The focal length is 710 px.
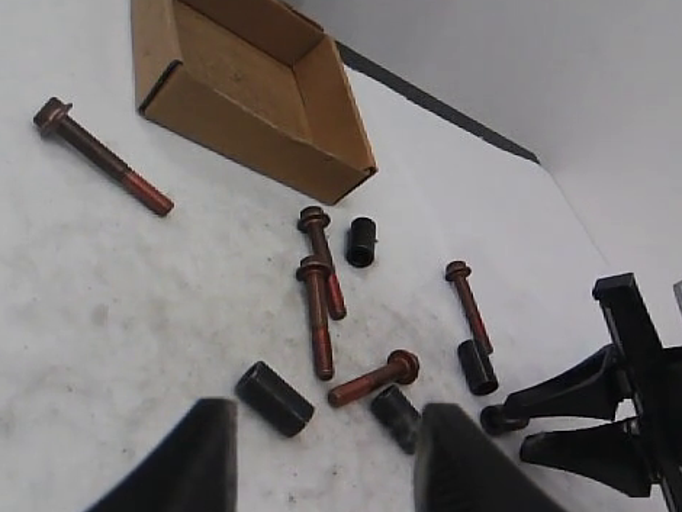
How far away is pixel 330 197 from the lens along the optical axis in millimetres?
472

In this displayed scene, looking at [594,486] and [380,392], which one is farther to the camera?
[594,486]

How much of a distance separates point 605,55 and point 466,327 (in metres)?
0.54

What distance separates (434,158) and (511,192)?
0.475 ft

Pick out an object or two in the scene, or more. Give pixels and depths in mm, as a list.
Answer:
- cardboard box (245, 77): 502 mm

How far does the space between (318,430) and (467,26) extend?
2.825 feet

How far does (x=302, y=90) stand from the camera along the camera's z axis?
54.5 centimetres

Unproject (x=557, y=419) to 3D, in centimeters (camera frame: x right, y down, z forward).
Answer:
(14.9, 11.3, 50.0)

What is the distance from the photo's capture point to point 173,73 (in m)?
0.38

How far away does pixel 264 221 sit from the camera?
1.353 feet

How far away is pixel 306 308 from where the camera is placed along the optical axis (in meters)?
0.39

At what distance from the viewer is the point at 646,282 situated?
0.82 meters

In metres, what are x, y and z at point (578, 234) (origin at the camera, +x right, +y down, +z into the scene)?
(0.280, -0.026, 0.859)

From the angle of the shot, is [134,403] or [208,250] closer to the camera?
[134,403]

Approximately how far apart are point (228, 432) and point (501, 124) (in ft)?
3.11

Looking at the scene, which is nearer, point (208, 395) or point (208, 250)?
point (208, 395)

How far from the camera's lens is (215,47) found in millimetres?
499

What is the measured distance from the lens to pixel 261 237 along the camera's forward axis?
1.320 ft
